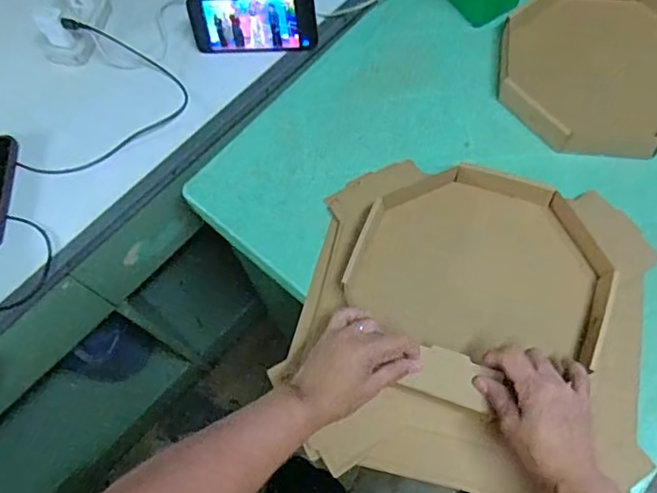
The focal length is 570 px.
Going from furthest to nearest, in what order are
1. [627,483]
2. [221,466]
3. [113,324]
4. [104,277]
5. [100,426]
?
1. [100,426]
2. [113,324]
3. [104,277]
4. [627,483]
5. [221,466]

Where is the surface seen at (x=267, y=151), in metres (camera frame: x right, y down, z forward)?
(-0.079, -0.122, 0.727)

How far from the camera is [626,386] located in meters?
0.570

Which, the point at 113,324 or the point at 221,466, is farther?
the point at 113,324

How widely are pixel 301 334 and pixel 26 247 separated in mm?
365

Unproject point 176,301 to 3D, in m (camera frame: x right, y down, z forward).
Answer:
(-0.359, 0.130, 1.339)

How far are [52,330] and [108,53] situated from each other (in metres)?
0.390

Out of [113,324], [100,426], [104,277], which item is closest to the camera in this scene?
[104,277]

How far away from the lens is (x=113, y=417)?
123.9cm

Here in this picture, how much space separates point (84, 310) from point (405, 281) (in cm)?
45.4

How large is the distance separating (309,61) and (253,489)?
1.840 ft

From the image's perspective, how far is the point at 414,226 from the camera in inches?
25.68

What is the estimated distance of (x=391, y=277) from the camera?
0.643 m

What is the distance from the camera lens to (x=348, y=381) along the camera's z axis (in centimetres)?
50.1

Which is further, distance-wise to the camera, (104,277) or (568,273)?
(104,277)

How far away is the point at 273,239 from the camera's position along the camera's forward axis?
0.689 meters

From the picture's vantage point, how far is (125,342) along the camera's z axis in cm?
115.1

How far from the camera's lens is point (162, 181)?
0.731 metres

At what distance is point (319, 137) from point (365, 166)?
72 millimetres

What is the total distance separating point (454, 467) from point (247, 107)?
1.649ft

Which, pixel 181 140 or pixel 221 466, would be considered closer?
pixel 221 466

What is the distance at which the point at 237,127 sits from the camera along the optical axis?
0.748 m

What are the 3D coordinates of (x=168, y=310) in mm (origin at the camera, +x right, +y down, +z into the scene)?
(-371, 147, 1320)
